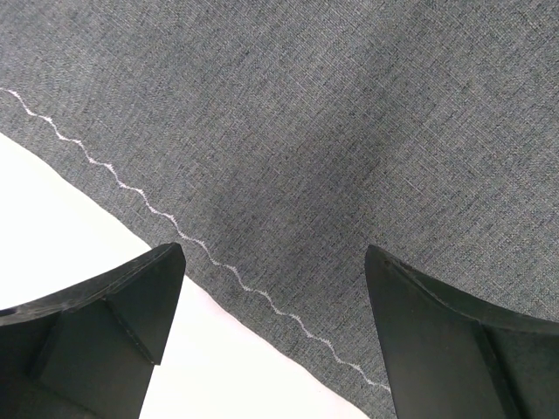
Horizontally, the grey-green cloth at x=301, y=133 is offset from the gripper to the right.
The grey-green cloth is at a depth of seven inches.
